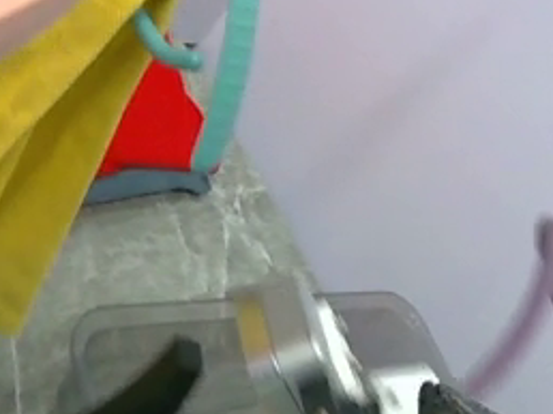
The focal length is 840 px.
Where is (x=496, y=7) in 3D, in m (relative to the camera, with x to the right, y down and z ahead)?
(0.206, -0.186, 0.830)

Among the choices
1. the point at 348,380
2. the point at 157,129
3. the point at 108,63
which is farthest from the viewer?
the point at 157,129

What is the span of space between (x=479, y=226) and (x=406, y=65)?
182 mm

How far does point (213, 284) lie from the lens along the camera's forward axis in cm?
82.8

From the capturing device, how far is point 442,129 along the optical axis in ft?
2.861

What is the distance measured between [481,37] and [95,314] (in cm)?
47.3

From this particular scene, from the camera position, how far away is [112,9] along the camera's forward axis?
0.963 ft

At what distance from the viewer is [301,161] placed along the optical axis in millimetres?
989

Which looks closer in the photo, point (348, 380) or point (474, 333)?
point (348, 380)

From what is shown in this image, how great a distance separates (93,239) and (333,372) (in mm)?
559

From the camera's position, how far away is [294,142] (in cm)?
99.1

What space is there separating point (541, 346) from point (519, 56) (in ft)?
0.902

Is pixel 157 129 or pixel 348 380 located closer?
pixel 348 380

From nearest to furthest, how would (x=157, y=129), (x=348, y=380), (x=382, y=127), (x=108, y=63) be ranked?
1. (x=348, y=380)
2. (x=108, y=63)
3. (x=157, y=129)
4. (x=382, y=127)

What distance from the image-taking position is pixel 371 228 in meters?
0.931

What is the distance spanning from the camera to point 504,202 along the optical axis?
83.4cm

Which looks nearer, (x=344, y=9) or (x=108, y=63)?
(x=108, y=63)

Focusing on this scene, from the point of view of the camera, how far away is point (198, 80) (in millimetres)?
1022

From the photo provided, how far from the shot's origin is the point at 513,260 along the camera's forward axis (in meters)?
0.831

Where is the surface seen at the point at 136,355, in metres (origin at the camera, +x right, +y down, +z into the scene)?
(-0.114, 0.120, 0.665)

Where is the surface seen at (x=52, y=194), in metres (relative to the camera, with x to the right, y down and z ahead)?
(-0.098, -0.005, 0.364)

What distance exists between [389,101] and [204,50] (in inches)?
10.90

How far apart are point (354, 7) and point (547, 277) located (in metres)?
0.350
